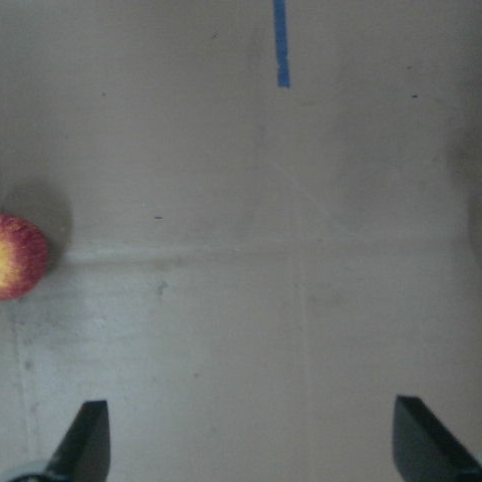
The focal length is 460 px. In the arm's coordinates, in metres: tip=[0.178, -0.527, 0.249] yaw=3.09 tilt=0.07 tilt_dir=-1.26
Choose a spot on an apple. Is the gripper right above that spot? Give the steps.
Apple: at (1, 251)
Spot straight below the gripper: (236, 300)
Error right in the image: about -0.176 m
Error up in the image: about 0.048 m
Image right, in the arm's axes = (cos(yaw), sin(yaw)) = (cos(3.09), sin(3.09)) = (-0.999, 0.052)
Image up, in the arm's axes = (-sin(yaw), cos(yaw)) = (-0.052, -0.999)
Move = error right * image right + error up * image up = -0.176 * (-0.999, 0.052) + 0.048 * (-0.052, -0.999) = (0.173, -0.057) m
Goal = tip + move = (0.178, -0.527) + (0.173, -0.057) = (0.351, -0.584) m
Length of the move = sqrt(0.173^2 + (-0.057)^2) = 0.182 m
Lined up (within 0.02 m)? 0.182 >= 0.02, so no
